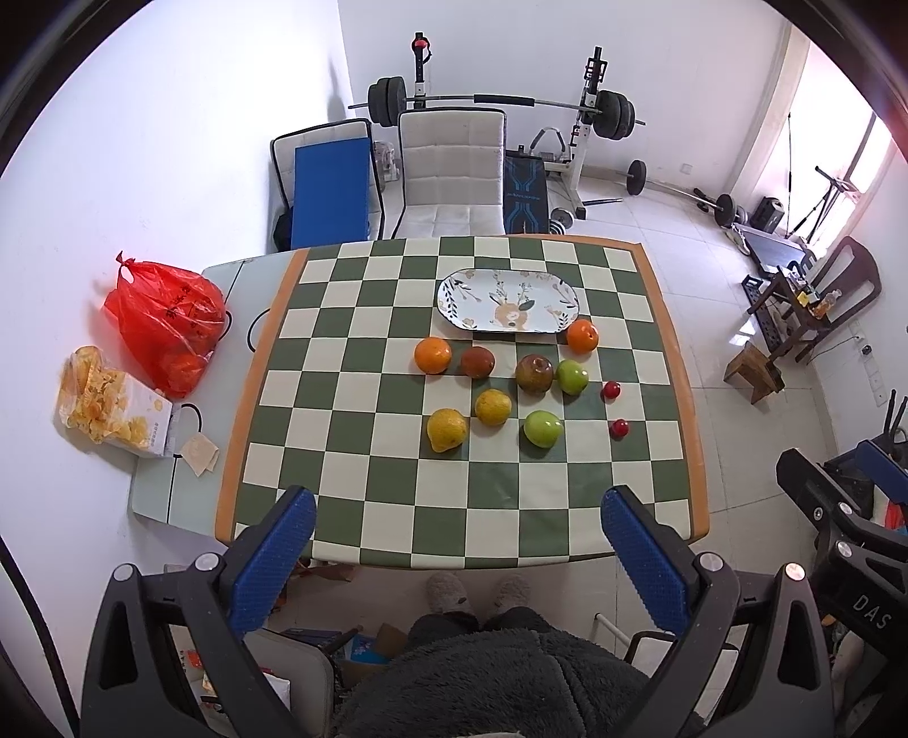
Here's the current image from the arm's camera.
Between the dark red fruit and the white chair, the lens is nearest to the dark red fruit.
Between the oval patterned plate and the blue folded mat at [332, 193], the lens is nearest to the oval patterned plate.
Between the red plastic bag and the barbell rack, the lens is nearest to the red plastic bag.
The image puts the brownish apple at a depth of 21.3 inches.
